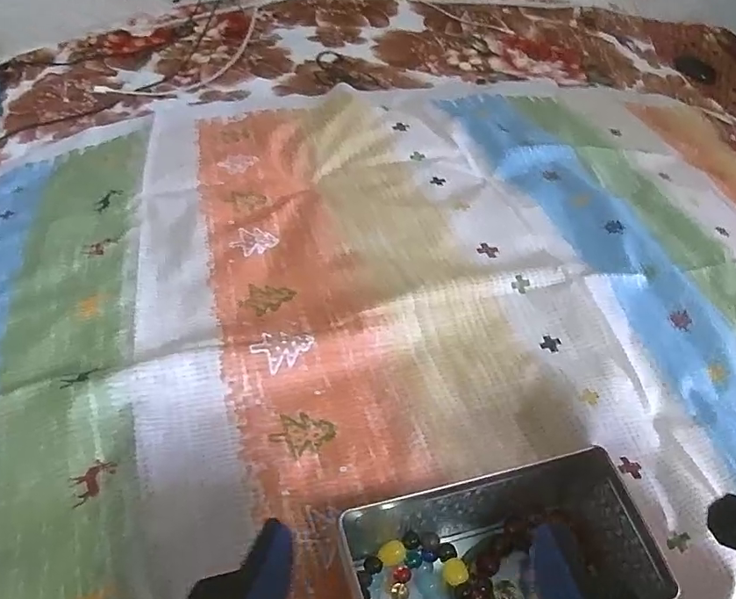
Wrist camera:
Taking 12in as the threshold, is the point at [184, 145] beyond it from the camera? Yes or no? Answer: Yes
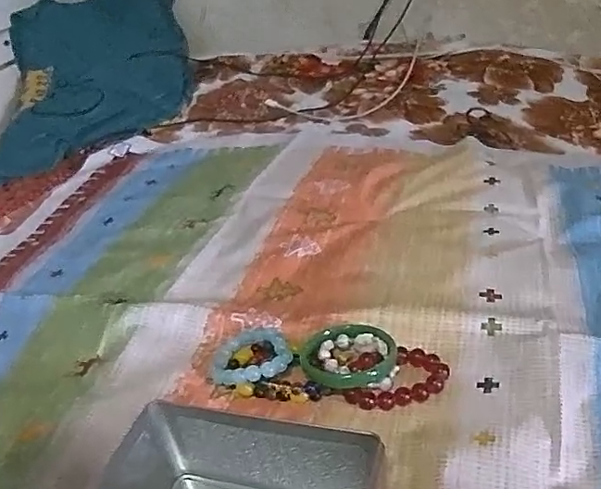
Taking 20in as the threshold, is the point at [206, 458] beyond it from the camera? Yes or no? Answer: No
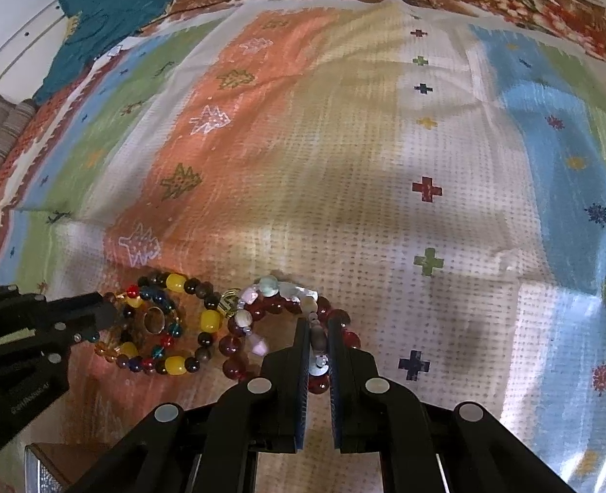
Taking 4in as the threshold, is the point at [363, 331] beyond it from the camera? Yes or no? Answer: Yes
